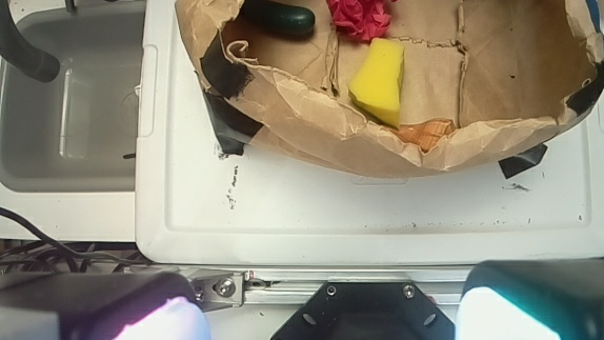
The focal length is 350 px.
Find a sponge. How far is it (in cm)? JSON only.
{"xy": [381, 81], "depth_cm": 26.1}
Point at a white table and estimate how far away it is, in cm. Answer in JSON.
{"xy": [367, 219], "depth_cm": 28.8}
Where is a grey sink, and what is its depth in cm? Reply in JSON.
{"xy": [63, 115], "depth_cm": 31.4}
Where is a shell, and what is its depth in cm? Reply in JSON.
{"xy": [425, 133], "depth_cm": 26.7}
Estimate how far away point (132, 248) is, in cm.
29.8
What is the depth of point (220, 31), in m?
0.18
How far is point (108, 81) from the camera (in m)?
0.32
